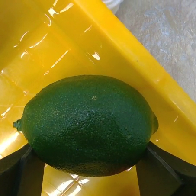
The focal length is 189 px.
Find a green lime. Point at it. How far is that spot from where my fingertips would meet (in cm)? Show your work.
Where the fingertips would meet: at (91, 139), depth ≈ 14.8 cm
Green lime: at (86, 123), depth ≈ 9.8 cm
Ahead = object depth − fingertip depth = 9.8 − 14.8 = -5.0 cm
Right of the fingertips ≈ -0.2 cm
Down from the fingertips ≈ -1.7 cm
Straight-line distance = √(ahead² + right² + down²) = √((-5.0)² + (-0.2)² + (-1.7)²) = 5.3 cm
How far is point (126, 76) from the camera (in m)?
0.118
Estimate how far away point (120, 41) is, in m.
0.095
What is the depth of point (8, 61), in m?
0.145
